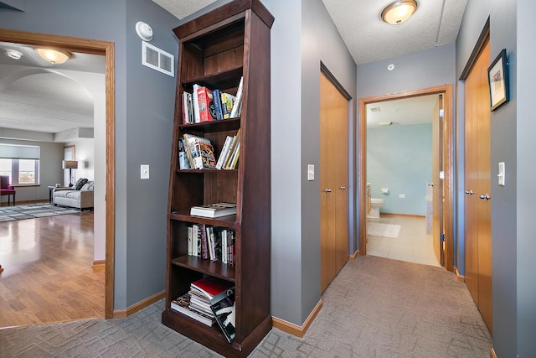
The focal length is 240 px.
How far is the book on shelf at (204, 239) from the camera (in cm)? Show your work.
Endpoints: (204, 224), (205, 259)
True size: about 25.8 cm
Apparent size = sqrt((205 - 204)^2 + (259 - 224)^2) = 35 px
Depth = focal length * true size / apparent size = 240 * 25.8 / 35 = 176.9 cm
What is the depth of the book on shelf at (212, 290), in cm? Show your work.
Endpoints: (193, 281), (231, 293)
True size: about 27.4 cm
Apparent size = sqrt((231 - 193)^2 + (293 - 281)^2) = 40 px
Depth = focal length * true size / apparent size = 240 * 27.4 / 40 = 164.4 cm
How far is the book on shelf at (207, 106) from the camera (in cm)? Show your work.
Endpoints: (204, 86), (208, 121)
True size: about 25.2 cm
Apparent size = sqrt((208 - 204)^2 + (121 - 86)^2) = 35 px
Depth = focal length * true size / apparent size = 240 * 25.2 / 35 = 172.8 cm
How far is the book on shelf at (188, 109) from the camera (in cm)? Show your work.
Endpoints: (186, 91), (188, 124)
True size: about 24.3 cm
Apparent size = sqrt((188 - 186)^2 + (124 - 91)^2) = 33 px
Depth = focal length * true size / apparent size = 240 * 24.3 / 33 = 176.7 cm
